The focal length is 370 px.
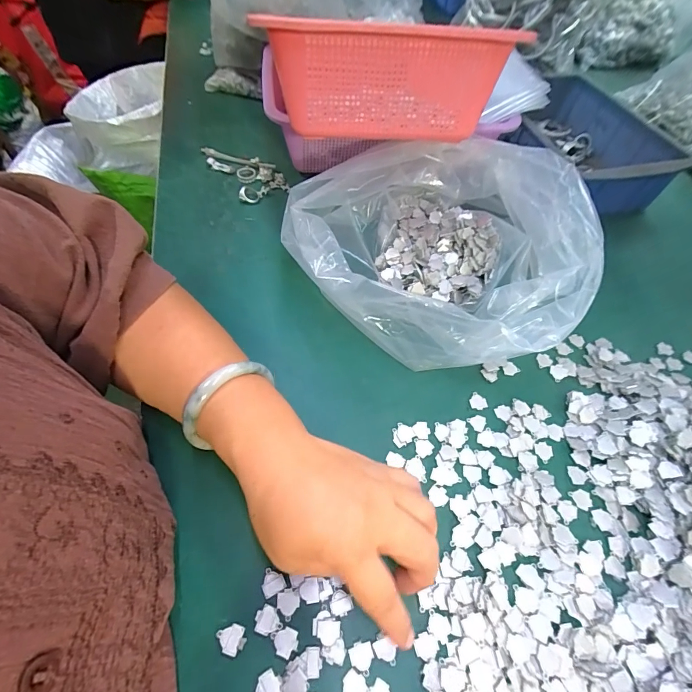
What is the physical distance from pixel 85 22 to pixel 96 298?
36.44 inches

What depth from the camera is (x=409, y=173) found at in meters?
0.39

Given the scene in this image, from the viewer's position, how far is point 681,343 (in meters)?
0.37

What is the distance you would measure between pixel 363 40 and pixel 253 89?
1.193 ft

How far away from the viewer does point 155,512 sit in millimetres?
215

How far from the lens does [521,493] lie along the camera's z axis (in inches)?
10.73

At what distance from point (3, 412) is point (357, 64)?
0.34 meters

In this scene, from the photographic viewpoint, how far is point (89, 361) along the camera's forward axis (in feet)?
0.79

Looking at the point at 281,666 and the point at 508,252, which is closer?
the point at 281,666

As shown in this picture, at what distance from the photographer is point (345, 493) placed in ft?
0.67

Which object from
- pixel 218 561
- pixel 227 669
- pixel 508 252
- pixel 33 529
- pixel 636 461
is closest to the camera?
pixel 33 529

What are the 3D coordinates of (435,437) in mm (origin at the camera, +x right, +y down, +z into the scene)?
(72, 74, 297)

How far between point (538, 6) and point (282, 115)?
0.47m

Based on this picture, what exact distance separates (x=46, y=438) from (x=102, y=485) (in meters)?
0.03

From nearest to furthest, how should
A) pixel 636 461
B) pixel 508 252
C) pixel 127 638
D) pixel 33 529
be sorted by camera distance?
pixel 33 529 < pixel 127 638 < pixel 636 461 < pixel 508 252

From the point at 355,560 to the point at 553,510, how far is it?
168 millimetres

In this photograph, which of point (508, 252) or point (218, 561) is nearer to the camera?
point (218, 561)

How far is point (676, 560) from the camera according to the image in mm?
249

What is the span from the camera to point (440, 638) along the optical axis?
225mm

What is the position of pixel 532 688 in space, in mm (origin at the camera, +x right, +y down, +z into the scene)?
(108, 198, 213)

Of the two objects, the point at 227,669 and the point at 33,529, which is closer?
the point at 33,529

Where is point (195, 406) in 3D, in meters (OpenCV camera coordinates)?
(-0.092, 0.037, 0.227)

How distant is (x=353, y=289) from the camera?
289 mm
